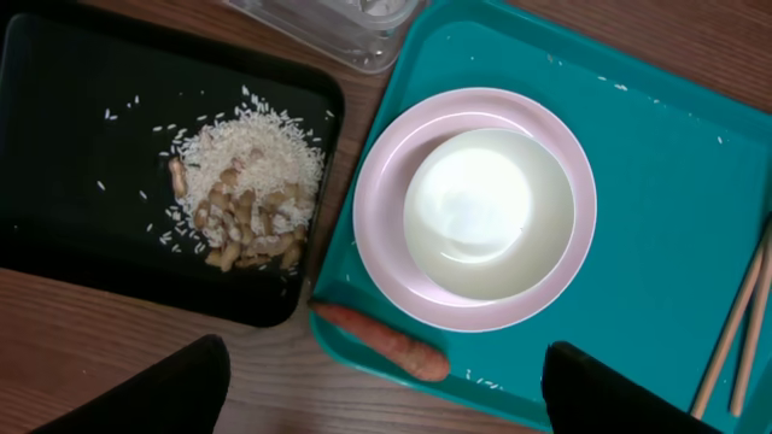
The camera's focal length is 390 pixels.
width of the bowl at 489,199 - 12.8 cm
